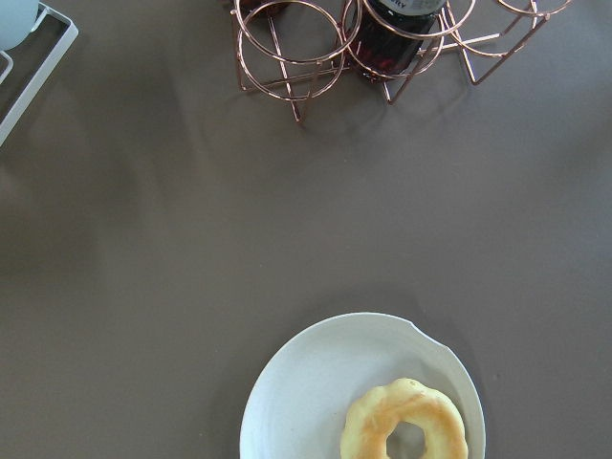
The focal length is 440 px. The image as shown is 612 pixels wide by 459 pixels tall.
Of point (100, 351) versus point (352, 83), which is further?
point (352, 83)

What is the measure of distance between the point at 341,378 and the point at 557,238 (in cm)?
24.5

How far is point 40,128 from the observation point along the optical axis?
0.38m

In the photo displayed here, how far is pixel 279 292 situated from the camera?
38.7cm

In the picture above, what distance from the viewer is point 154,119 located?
0.39 metres

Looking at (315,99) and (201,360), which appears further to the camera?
(315,99)

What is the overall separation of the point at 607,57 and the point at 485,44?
0.13 metres

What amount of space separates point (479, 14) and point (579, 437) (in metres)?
0.41

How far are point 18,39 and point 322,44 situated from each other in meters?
0.27

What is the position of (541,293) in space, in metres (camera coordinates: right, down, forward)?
(0.220, 0.057, 0.416)

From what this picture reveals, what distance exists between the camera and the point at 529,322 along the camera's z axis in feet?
1.35

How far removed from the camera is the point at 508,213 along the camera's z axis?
0.42m

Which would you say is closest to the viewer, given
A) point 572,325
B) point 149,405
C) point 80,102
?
point 149,405

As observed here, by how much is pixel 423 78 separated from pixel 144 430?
0.40 meters

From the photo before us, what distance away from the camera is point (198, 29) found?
0.41 metres

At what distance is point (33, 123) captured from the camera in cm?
38.0

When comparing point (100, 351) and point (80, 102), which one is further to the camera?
point (80, 102)

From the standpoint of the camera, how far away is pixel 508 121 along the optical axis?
43.4cm

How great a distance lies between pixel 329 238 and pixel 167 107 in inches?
7.29

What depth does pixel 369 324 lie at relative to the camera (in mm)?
382

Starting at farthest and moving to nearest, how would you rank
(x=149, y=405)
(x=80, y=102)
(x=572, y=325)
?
(x=572, y=325) > (x=80, y=102) > (x=149, y=405)

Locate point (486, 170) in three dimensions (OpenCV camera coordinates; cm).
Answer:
(17.2, -5.9, 42.5)

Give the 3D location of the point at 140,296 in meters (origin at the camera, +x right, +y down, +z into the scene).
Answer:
(-0.139, 0.054, 0.372)
